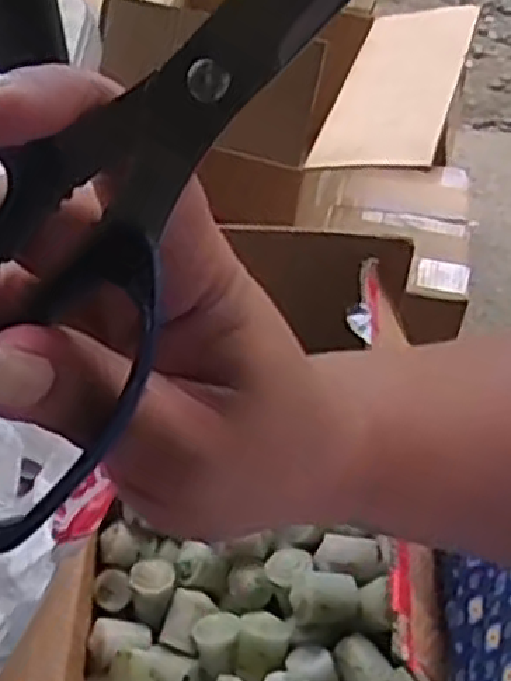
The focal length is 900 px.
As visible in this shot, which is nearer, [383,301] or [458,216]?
[383,301]

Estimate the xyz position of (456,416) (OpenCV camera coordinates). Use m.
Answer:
(0.061, 0.023, 0.284)

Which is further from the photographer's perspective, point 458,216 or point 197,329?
point 458,216

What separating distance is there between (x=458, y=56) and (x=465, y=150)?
0.823 meters

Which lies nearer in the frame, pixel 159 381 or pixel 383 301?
pixel 159 381

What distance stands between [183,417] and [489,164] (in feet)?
5.540

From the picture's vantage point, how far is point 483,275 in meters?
1.569

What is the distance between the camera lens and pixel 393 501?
265mm

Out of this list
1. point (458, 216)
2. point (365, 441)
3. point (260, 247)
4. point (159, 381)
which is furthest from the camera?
point (458, 216)

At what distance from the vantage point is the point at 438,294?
1122mm

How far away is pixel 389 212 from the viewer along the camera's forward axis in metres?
1.203

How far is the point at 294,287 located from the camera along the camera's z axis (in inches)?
31.55

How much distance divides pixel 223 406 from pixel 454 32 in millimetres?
933

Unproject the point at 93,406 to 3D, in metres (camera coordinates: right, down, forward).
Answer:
(-0.033, 0.013, 0.184)

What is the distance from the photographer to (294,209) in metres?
1.185

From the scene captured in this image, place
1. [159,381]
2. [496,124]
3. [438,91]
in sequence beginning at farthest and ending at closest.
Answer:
[496,124]
[438,91]
[159,381]

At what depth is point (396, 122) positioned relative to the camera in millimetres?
939

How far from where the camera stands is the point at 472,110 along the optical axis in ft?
6.277

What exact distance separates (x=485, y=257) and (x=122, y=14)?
0.894 meters

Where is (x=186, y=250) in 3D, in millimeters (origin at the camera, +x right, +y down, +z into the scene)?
(-15, -19, 192)

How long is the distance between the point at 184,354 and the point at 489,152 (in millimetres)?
1729

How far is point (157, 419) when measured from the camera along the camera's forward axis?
18.9cm

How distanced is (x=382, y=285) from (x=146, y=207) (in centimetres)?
65.0
